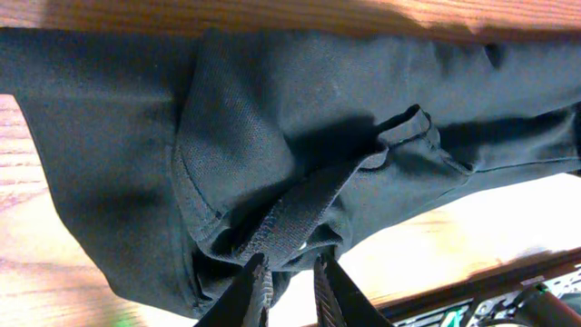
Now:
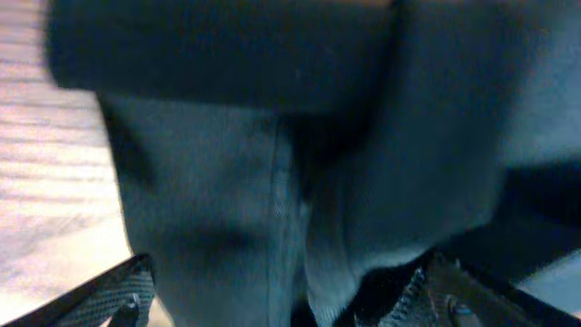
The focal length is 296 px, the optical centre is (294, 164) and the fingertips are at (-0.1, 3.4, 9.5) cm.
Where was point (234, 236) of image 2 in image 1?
[140, 195]
